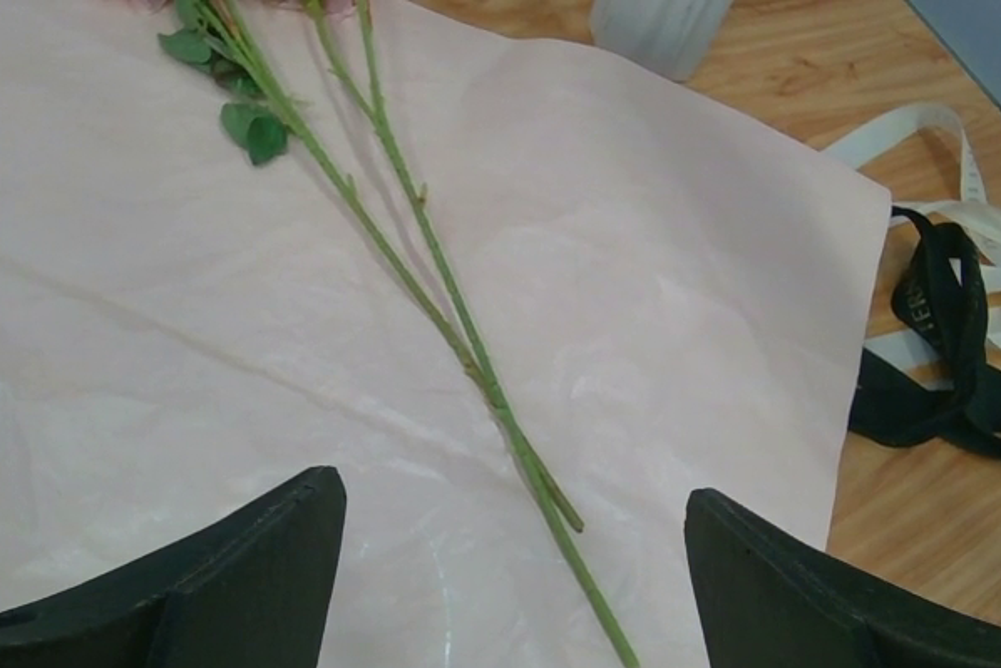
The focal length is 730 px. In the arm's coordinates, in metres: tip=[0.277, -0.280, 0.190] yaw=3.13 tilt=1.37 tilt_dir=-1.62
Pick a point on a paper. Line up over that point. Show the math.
Paper: pixel (104, 327)
Going straight down, the gripper lands at: (428, 648)
Offset right in the image ≈ -0.160 m
Offset up in the image ≈ 0.132 m
Image right, in the arm's axes = (cos(yaw), sin(yaw)) = (cos(3.13), sin(3.13)) = (-1.000, 0.012)
Image up, in the arm's axes = (-sin(yaw), cos(yaw)) = (-0.012, -1.000)
Move = offset right · image right + offset up · image up = -0.160 · (-1.000, 0.012) + 0.132 · (-0.012, -1.000) = (0.158, -0.134) m
Goal = tip + move = (0.277, -0.280) + (0.158, -0.134) = (0.435, -0.414) m
Length of the move = √(0.158² + (-0.134)²) = 0.207 m
Lined up to begin with (within 0.02 m)? 0.207 ≥ 0.02, so no
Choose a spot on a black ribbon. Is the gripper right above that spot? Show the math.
Black ribbon: pixel (996, 417)
Going straight down, the gripper lands at: (428, 648)
Offset right in the image ≈ 0.304 m
Offset up in the image ≈ 0.137 m
Image right, in the arm's axes = (cos(yaw), sin(yaw)) = (cos(3.13), sin(3.13)) = (-1.000, 0.012)
Image up, in the arm's axes = (-sin(yaw), cos(yaw)) = (-0.012, -1.000)
Move = offset right · image right + offset up · image up = 0.304 · (-1.000, 0.012) + 0.137 · (-0.012, -1.000) = (-0.306, -0.133) m
Goal = tip + move = (0.277, -0.280) + (-0.306, -0.133) = (-0.029, -0.413) m
Length of the move = √((-0.306)² + (-0.133)²) = 0.334 m
Lined up (within 0.02 m)? 0.334 ≥ 0.02, so no
